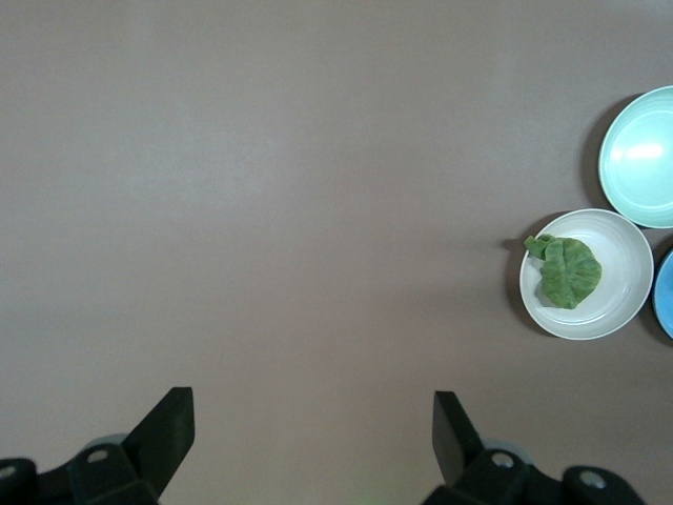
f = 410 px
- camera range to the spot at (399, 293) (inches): 25
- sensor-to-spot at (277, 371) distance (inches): 26
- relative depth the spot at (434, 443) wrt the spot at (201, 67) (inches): -17
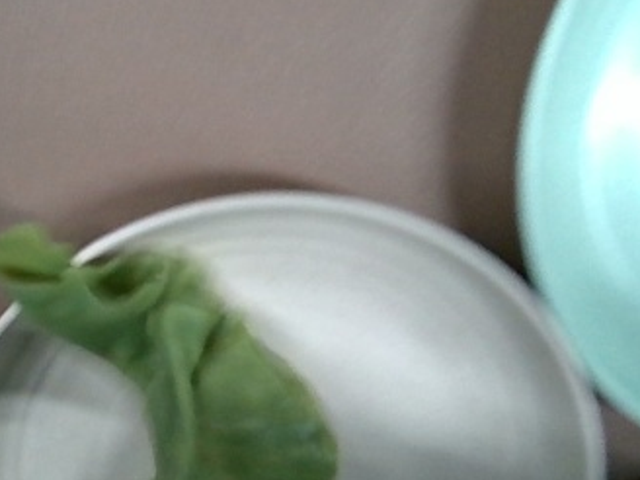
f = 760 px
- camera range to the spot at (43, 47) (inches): 8
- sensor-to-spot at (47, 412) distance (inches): 9
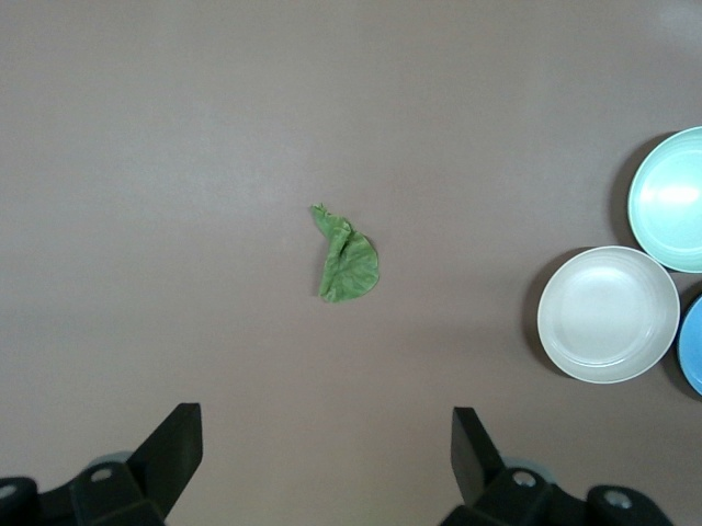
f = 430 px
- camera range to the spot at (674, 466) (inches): 25
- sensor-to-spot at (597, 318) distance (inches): 24
